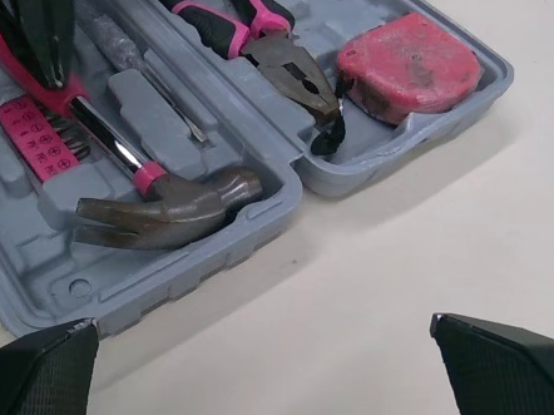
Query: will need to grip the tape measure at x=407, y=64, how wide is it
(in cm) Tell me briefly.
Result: Measured across, the tape measure at x=407, y=64 comes to 6.1 cm.
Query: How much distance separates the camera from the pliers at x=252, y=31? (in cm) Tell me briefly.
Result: In camera coordinates, the pliers at x=252, y=31 has a depth of 24.6 cm.
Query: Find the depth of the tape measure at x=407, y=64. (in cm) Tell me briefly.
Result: Along the camera's viewing axis, the tape measure at x=407, y=64 is 22.7 cm out.
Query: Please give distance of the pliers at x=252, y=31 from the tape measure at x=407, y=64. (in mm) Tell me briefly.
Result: Going straight from the pliers at x=252, y=31 to the tape measure at x=407, y=64 covers 77 mm.
